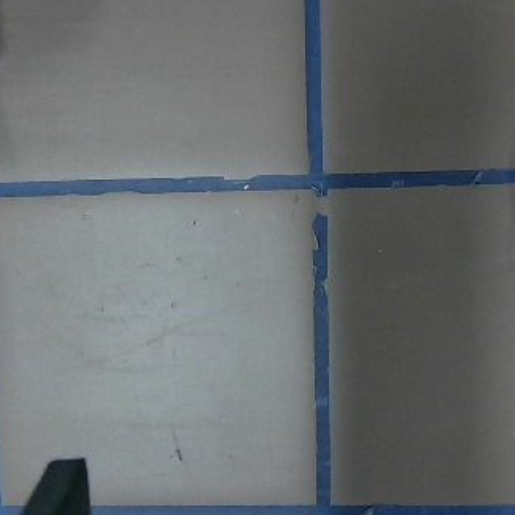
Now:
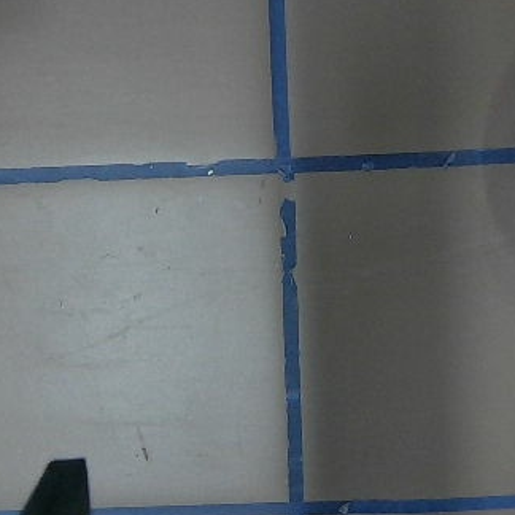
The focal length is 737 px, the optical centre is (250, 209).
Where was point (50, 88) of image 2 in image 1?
[96, 105]
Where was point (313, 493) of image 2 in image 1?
[340, 497]
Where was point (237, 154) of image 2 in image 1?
[272, 171]
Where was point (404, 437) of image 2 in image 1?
[429, 445]
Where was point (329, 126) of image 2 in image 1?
[361, 145]
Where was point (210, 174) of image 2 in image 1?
[246, 188]
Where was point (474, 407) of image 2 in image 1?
[497, 417]
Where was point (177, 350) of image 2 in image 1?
[211, 356]
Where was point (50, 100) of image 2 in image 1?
[95, 117]
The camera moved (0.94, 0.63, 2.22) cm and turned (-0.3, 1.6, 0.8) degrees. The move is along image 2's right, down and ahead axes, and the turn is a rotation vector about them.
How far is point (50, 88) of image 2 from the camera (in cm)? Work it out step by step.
In image 1: (96, 105)
Lens distortion: small
Without the rotation = (96, 105) rotated by (0.3, -1.6, -0.8) degrees = (73, 103)
Disparity in x = 73 - 50 = 23 px
Pixels from centre = 73 - 250 = -177 px
Depth = (focal length * move right - pixels from centre * move ahead) / disparity = (737 * 0.94 - (-177) * 2.22) / 23 = (692.78 - (-392.94)) / 23 = 1085.72 / 23 = 47.2 cm
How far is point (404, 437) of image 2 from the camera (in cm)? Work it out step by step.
In image 1: (429, 445)
Lens distortion: small
Without the rotation = (429, 445) rotated by (0.3, -1.6, -0.8) degrees = (410, 437)
Disparity in x = 410 - 404 = 6 px, too small to triangulate
Estimated depth ~ 50.2 cm
